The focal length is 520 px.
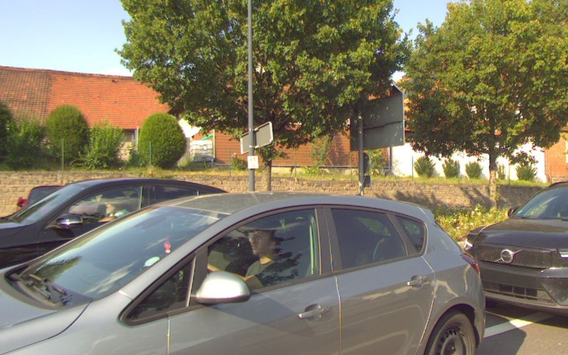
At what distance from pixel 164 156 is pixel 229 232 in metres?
20.9

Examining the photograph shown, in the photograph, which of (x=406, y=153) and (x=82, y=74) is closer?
(x=406, y=153)

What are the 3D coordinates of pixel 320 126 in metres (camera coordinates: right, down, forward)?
(0.97, -1.25, 13.25)

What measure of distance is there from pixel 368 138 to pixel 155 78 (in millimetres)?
6203

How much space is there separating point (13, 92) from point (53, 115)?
1986cm

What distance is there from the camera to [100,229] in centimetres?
356

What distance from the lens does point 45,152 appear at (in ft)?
71.3

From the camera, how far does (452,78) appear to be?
16394 mm

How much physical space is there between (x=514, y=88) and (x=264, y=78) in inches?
404

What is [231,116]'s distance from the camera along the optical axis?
1371 centimetres

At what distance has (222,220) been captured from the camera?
2760 mm

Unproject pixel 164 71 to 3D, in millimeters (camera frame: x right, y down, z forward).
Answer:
(-2835, -2448, 12709)

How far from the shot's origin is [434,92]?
56.8 ft

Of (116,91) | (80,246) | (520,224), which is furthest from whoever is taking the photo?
(116,91)

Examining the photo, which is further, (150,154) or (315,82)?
(150,154)

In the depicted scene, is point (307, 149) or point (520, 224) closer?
point (520, 224)

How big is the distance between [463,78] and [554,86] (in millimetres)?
3104

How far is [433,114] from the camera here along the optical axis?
18.6m

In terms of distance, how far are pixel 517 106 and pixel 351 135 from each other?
819 centimetres

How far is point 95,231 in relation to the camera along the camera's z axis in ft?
11.7

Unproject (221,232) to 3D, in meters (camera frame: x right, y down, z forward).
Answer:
(-0.32, 0.28, 2.72)

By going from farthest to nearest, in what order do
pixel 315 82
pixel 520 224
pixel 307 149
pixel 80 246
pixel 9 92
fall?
1. pixel 9 92
2. pixel 307 149
3. pixel 315 82
4. pixel 520 224
5. pixel 80 246

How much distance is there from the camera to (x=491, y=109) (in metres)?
17.4
